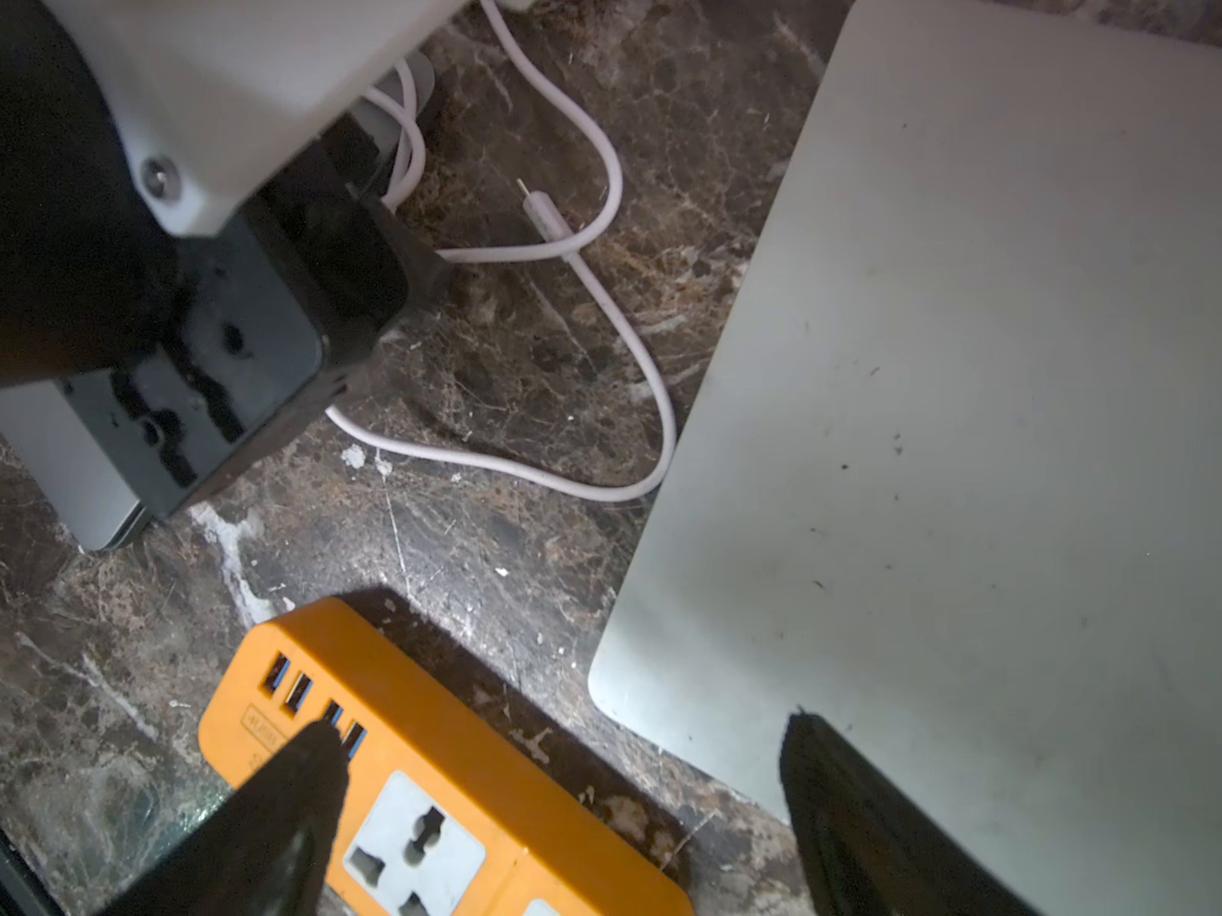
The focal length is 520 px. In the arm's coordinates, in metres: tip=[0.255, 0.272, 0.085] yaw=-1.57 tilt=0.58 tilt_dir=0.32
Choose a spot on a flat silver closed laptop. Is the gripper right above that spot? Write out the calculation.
Flat silver closed laptop: at (1024, 394)
Spot straight below the gripper: (607, 652)
Offset right in the picture ≈ 0.108 m
Offset up in the picture ≈ 0.068 m
Picture right, in the arm's axes = (cos(yaw), sin(yaw)) = (cos(-1.57), sin(-1.57)) = (0.001, -1.000)
Picture up, in the arm's axes = (-sin(yaw), cos(yaw)) = (1.000, 0.001)
Move = offset right × picture right + offset up × picture up = 0.108 × (0.001, -1.000) + 0.068 × (1.000, 0.001) = (0.068, -0.108) m
Goal = tip + move = (0.255, 0.272) + (0.068, -0.108) = (0.323, 0.164) m
Distance to move = √(0.068² + (-0.108)²) = 0.128 m
Lined up (within 0.02 m)? 0.128 ≥ 0.02, so no
